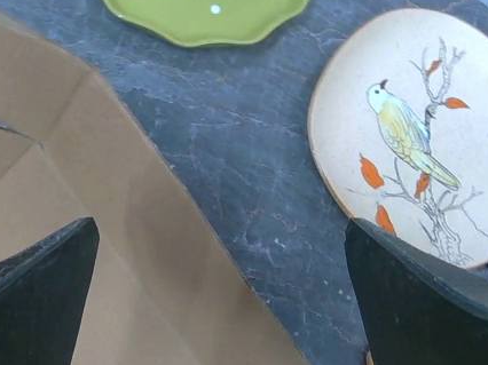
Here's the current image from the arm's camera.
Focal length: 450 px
<question>Give the pixel coordinates of the box.</question>
<answer>(89, 271)</answer>
<question>Distance from the jaw tips to the bird plate seen at (429, 133) along the approach axis?</question>
<answer>Approximately 168 millimetres.</answer>
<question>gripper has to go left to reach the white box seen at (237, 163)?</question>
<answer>I can't see the white box here.</answer>
